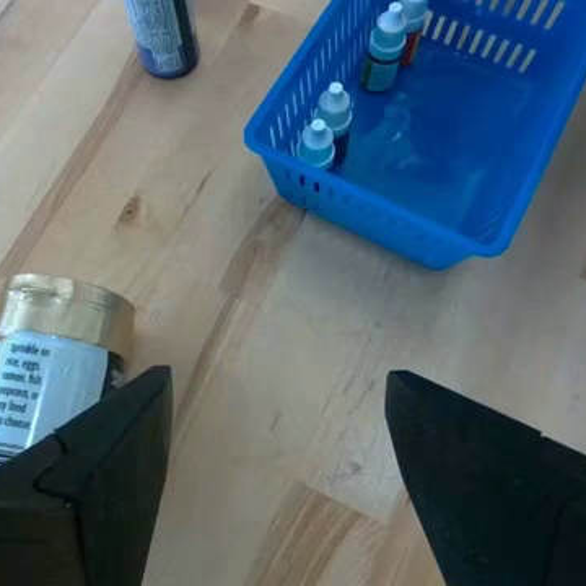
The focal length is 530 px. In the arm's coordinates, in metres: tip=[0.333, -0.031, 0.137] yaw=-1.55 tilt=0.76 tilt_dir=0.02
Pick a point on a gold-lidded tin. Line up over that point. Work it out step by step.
Gold-lidded tin: at (41, 383)
Where the gripper would land: (257, 460)
Gap right in the image ≈ -0.081 m
Gap up in the image ≈ 0.021 m
Image right, in the arm's axes = (cos(yaw), sin(yaw)) = (cos(-1.55), sin(-1.55)) = (0.021, -1.000)
Image up, in the arm's axes = (-sin(yaw), cos(yaw)) = (1.000, 0.021)
Move = gap right * image right + gap up * image up = -0.081 * (0.021, -1.000) + 0.021 * (1.000, 0.021) = (0.019, 0.081) m
Target = tip + move = (0.333, -0.031) + (0.019, 0.081) = (0.352, 0.050) m
Distance to move = sqrt(0.019^2 + 0.081^2) = 0.083 m
Lined up already (within 0.02 m)? 0.083 >= 0.02, so no
